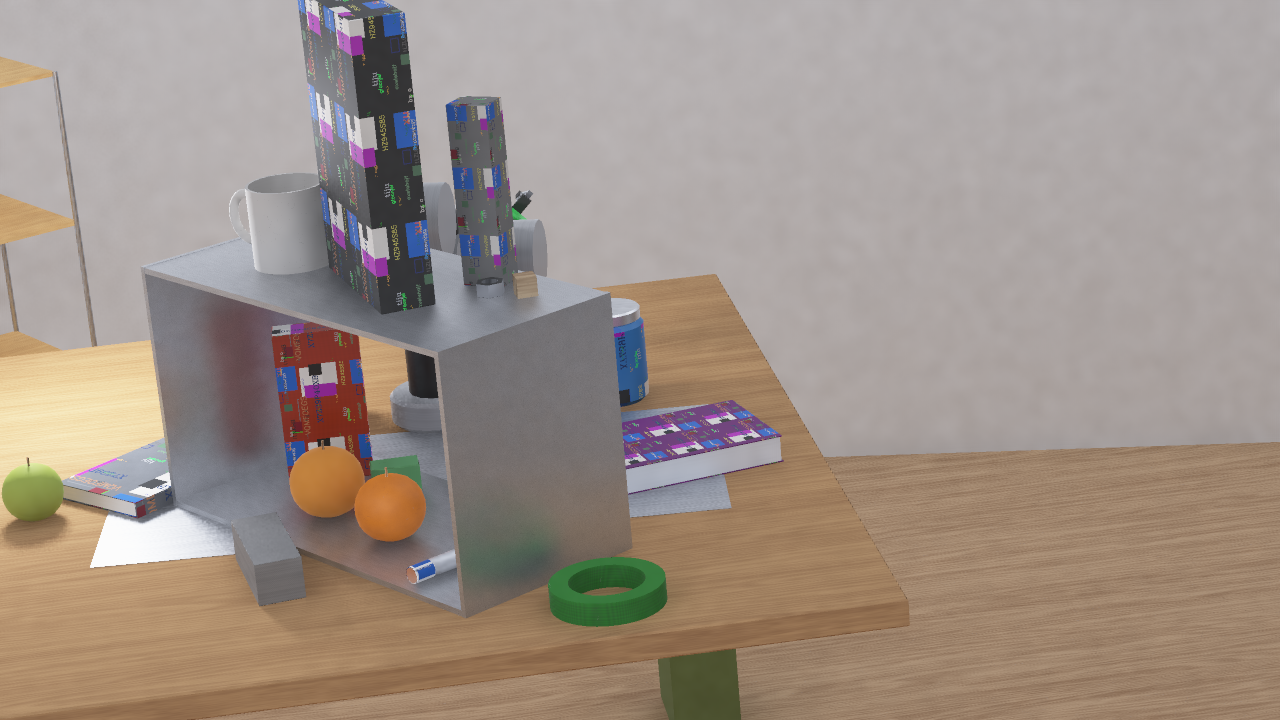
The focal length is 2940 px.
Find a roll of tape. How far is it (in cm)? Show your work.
Position in the image: (607, 606)
Opposite edges: (549, 597), (665, 586)
Size in the image = √((665 − 549)² + (597 − 586)²) = 117 px
Actual size ≈ 11.3 cm
Distance from the camera = focal length × actual size / size in the image = 2940 × 11.3 / 117 = 283.9 cm
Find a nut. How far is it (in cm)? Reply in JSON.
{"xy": [490, 287], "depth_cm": 291.5}
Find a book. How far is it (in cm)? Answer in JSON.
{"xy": [696, 445], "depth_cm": 317.5}
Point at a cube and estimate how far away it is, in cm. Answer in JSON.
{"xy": [525, 284], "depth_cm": 290.7}
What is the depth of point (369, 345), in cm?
370.5
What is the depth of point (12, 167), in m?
5.883
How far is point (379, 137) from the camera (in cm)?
284.5
